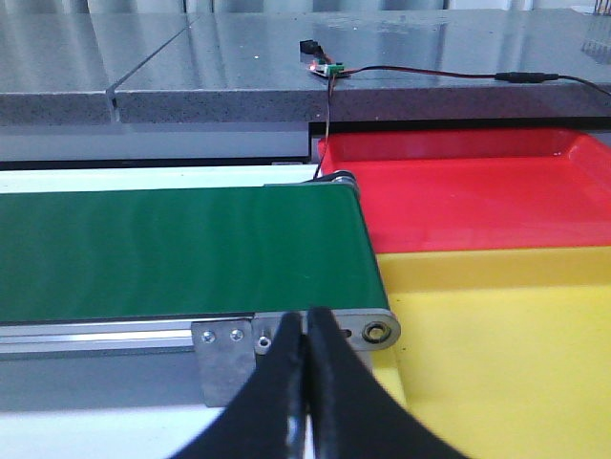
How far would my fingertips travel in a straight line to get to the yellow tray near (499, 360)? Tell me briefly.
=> Something like 24.3 centimeters.
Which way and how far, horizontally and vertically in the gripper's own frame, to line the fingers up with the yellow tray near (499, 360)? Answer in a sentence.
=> The gripper should go 12.6 centimeters to the right and 12.7 centimeters down.
